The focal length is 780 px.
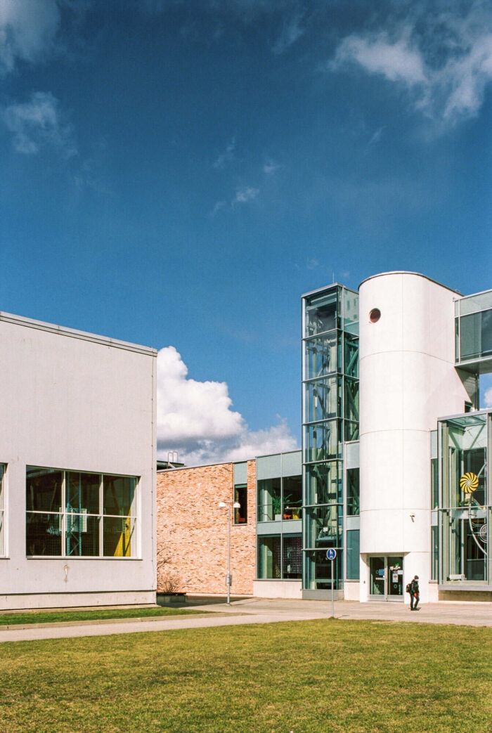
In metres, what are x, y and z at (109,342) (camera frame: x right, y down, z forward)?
(-5.41, -0.95, 30.80)

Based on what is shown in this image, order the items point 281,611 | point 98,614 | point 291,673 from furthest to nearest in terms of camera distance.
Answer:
1. point 281,611
2. point 98,614
3. point 291,673

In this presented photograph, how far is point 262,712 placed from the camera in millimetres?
8734

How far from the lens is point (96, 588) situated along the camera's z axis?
28953 mm

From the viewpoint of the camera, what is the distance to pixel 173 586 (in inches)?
1953

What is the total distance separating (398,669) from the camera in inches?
485

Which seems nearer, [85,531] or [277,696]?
[277,696]

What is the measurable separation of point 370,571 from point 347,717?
29.9 metres

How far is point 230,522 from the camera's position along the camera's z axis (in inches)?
1834

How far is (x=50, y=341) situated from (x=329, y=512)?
1795 centimetres

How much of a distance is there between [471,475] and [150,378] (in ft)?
49.1

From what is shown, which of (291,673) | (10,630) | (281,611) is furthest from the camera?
(281,611)

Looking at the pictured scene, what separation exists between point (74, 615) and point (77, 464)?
601 cm

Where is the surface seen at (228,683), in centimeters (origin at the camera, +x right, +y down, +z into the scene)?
(-25, 441, 1082)

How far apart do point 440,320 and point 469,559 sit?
1166 centimetres

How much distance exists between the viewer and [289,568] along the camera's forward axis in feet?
138

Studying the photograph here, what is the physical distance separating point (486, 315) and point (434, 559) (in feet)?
39.7

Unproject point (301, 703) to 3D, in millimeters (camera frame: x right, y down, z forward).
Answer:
(658, 4021, 9273)

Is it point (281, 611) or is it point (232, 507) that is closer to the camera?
point (281, 611)

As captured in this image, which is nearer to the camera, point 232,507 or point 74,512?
point 74,512

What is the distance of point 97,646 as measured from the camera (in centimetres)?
1548

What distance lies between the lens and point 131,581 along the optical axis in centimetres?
3017

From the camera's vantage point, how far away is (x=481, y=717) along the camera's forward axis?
841 cm
